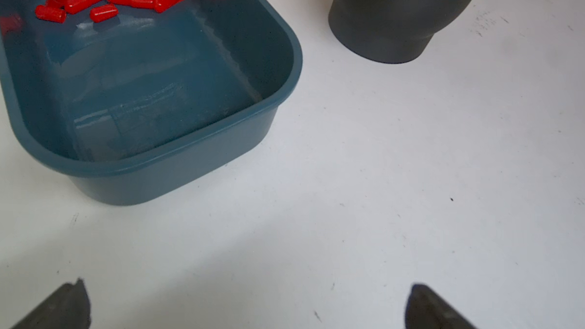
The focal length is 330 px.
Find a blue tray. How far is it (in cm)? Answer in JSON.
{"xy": [141, 98], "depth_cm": 25.1}
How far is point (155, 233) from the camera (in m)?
0.196
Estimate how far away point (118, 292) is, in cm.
17.6
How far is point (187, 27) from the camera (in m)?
0.301
